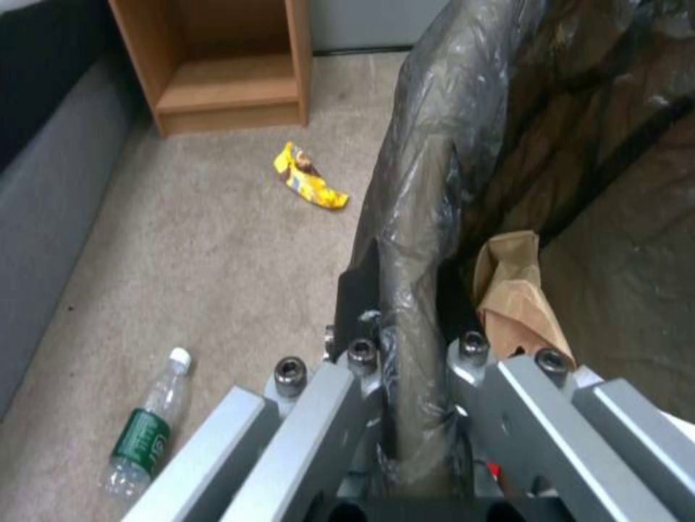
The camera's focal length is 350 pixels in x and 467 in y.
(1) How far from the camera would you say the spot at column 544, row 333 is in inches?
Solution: 8.5 in.
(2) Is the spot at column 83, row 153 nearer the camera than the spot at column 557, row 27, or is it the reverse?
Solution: The spot at column 557, row 27.
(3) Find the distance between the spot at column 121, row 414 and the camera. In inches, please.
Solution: 21.4 in.
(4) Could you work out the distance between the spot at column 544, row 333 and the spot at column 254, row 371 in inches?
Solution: 18.0 in.
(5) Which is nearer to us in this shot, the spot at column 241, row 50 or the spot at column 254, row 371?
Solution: The spot at column 254, row 371.
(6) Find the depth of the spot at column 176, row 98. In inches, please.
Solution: 35.5 in.
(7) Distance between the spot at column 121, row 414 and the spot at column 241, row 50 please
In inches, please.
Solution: 31.5 in.
